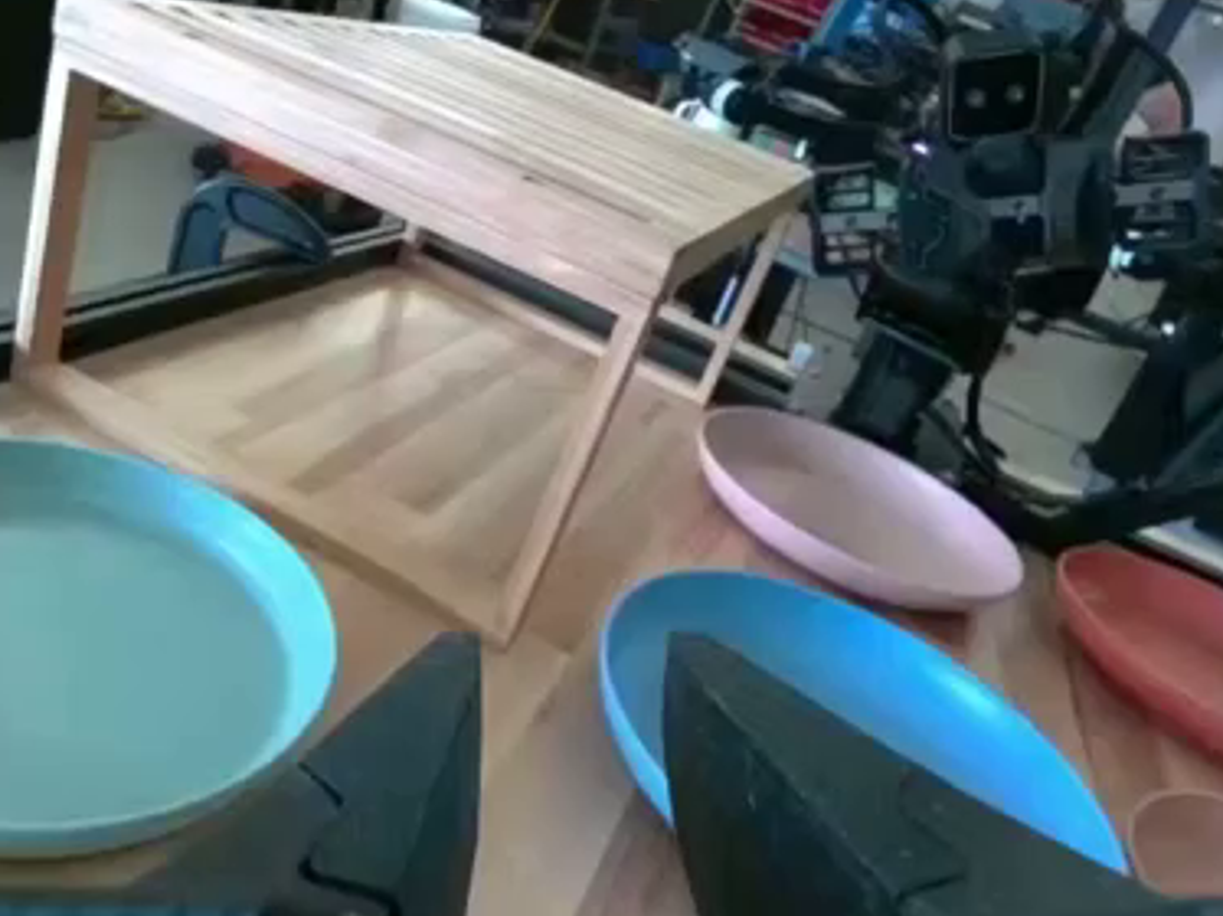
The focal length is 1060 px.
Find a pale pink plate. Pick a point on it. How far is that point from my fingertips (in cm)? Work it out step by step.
Where the fingertips would meet: pixel (586, 681), depth ≈ 11.0 cm
Pale pink plate: pixel (832, 502), depth ≈ 65.7 cm
Forward = object depth − fingertip depth = 65.7 − 11.0 = 54.7 cm
Right of the fingertips ≈ 20.4 cm
Down from the fingertips ≈ -1.5 cm
Distance = √(forward² + right² + down²) = √(54.7² + 20.4² + (-1.5)²) = 58.4 cm
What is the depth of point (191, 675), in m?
0.345
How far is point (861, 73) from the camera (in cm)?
167.7
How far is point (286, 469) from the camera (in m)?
0.483
